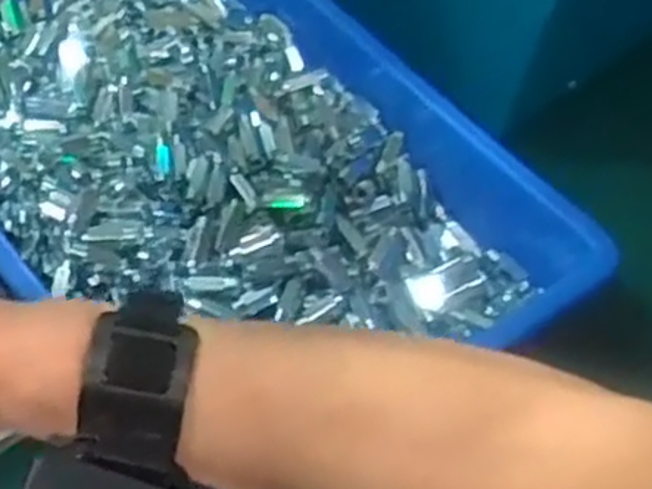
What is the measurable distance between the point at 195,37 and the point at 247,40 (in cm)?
3.2

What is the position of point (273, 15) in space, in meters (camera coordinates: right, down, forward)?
(-0.032, -0.136, 0.575)

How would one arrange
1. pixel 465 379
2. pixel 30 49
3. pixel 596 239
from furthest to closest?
pixel 30 49 > pixel 596 239 > pixel 465 379

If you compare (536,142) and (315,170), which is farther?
(536,142)

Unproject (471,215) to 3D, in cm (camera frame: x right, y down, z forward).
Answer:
(7.6, -1.5, 52.6)

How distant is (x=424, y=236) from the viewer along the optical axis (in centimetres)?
51.5

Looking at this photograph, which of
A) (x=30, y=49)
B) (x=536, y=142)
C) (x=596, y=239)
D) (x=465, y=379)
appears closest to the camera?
(x=465, y=379)

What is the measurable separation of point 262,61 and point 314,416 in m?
0.302

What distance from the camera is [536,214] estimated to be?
487 millimetres

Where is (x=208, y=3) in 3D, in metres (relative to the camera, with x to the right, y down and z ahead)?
(-0.073, -0.148, 0.593)

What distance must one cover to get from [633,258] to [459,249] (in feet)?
1.166

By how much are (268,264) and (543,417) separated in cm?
21.3

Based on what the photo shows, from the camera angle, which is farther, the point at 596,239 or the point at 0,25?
the point at 0,25

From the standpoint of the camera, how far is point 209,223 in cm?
48.6

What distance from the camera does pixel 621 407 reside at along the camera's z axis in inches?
12.59

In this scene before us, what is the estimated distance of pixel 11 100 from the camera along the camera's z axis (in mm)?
508

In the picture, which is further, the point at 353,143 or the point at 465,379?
the point at 353,143

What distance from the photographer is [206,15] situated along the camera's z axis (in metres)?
0.583

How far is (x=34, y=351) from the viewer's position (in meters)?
0.313

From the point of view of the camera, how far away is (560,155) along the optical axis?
2.739ft

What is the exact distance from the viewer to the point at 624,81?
75.3cm

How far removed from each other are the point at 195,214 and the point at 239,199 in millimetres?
24

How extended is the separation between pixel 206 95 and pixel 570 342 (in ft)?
1.645
